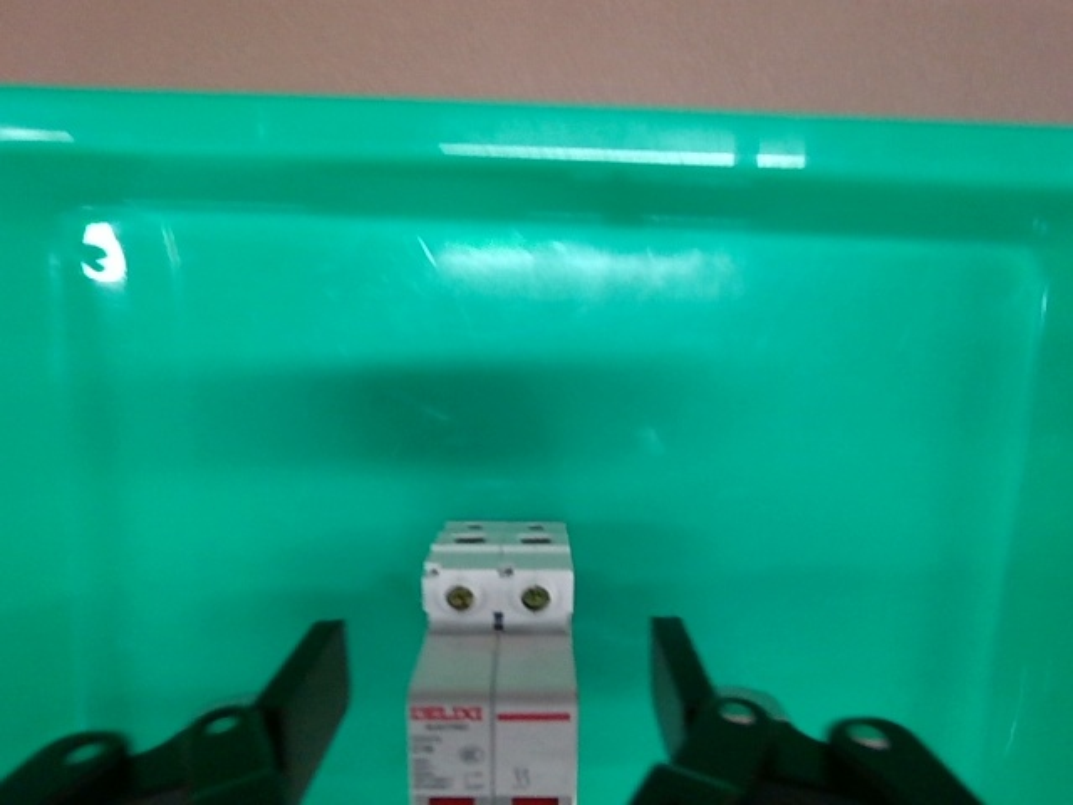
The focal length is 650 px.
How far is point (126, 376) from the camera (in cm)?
18.8
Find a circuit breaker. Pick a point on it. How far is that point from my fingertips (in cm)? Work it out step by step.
Where the fingertips would meet: pixel (497, 641), depth ~ 16.4 cm
Circuit breaker: pixel (495, 671), depth ~ 14.1 cm
Forward = object depth - fingertip depth = 14.1 - 16.4 = -2.3 cm
Right of the fingertips ~ 0.1 cm
Down from the fingertips ~ -0.2 cm
Total distance = sqrt(forward**2 + right**2 + down**2) = sqrt((-2.3)**2 + 0.1**2 + (-0.2)**2) = 2.3 cm
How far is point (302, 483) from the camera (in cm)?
19.3
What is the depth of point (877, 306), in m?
0.185
